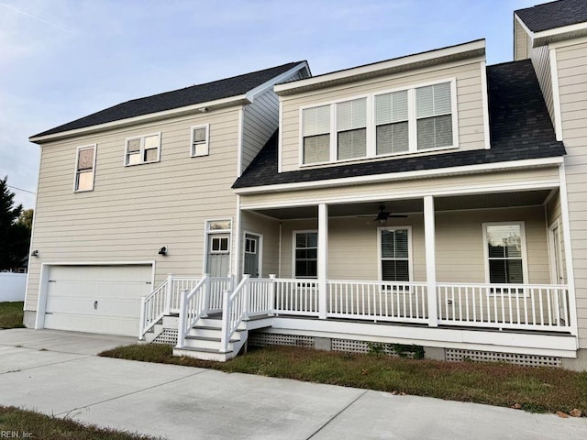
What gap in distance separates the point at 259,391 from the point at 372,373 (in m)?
1.82

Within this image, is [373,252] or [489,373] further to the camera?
[373,252]

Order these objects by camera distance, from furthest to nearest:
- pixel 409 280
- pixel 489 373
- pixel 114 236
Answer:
pixel 114 236
pixel 409 280
pixel 489 373

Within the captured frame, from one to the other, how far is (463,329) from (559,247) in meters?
2.36

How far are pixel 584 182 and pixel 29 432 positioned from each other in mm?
8185

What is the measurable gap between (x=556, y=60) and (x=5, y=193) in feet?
109

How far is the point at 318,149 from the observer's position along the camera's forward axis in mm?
8969

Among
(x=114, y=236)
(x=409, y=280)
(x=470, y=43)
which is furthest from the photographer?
(x=114, y=236)

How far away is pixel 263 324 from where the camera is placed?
26.0ft

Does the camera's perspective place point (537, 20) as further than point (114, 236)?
No

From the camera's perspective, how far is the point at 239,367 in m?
6.54

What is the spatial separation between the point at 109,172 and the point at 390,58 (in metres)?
8.52

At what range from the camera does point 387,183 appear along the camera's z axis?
7648mm

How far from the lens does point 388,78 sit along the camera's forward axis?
27.2ft

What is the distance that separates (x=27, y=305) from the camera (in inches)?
476

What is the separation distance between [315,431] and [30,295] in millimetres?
11872

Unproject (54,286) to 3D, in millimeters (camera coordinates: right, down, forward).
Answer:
(-7566, 2106, 11969)

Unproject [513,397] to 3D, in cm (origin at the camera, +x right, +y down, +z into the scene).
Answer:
(277, 223, 476)

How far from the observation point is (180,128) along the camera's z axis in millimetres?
10555

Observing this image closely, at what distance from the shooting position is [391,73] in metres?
8.25

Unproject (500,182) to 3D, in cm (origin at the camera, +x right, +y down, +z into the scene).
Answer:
(367, -66, 671)

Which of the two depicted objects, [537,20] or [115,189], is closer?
[537,20]

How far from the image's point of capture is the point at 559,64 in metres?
6.63
